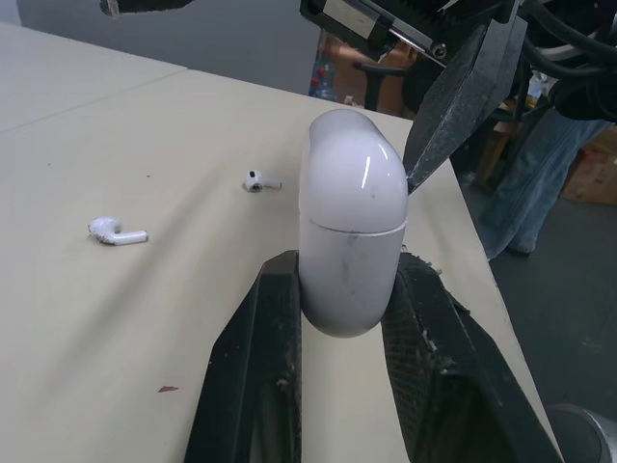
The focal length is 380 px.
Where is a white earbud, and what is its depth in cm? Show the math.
Pixel: (255, 182)
Endpoints: (245, 180), (279, 180)
Apparent size = 279 − 245 = 34 px
Real size ≈ 2.7 cm
Distance = focal length × real size / apparent size = 380 × 2.7 / 34 = 30.2 cm
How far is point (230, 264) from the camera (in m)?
0.217
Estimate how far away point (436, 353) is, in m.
0.061
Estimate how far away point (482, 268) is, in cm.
26.9
